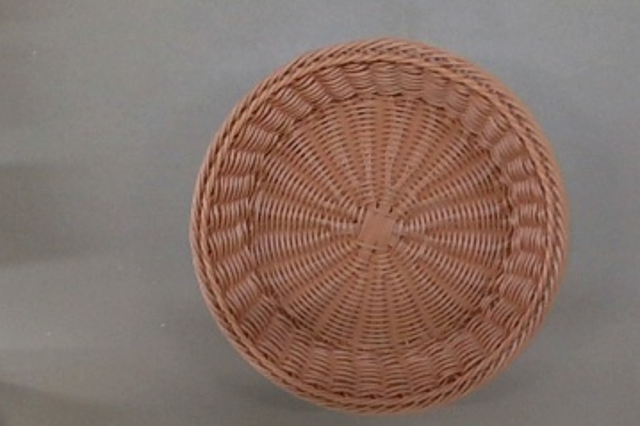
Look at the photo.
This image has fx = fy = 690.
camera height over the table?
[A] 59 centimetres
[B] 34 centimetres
A
